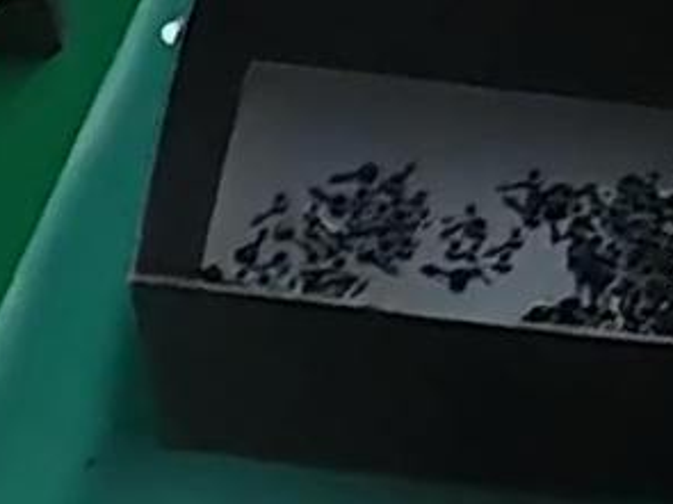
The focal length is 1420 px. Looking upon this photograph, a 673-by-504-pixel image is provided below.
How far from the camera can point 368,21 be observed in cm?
53.9

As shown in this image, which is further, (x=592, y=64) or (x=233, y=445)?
(x=592, y=64)

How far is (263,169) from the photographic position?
0.523 metres

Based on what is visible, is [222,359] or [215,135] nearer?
[222,359]

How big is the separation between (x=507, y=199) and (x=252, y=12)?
4.63 inches

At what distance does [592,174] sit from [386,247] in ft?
0.283

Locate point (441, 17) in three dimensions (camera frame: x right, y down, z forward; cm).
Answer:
(3.9, -8.7, 53.6)

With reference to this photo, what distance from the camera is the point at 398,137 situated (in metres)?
0.536

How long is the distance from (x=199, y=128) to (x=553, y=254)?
136 mm

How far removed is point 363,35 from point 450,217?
80 mm

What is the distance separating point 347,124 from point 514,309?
0.100 meters

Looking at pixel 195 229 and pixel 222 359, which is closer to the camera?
pixel 222 359

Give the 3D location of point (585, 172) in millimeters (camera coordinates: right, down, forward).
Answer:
(93, -30, 532)

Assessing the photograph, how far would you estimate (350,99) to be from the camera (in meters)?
0.547

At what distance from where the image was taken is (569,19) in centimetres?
52.8

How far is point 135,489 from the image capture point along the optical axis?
451mm

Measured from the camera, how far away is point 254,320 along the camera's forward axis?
0.395 meters

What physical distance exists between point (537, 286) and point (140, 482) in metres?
0.152

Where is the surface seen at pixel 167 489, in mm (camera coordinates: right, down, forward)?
(-53, 75, 451)

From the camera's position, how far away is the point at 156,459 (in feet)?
1.480

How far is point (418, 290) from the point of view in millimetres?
497
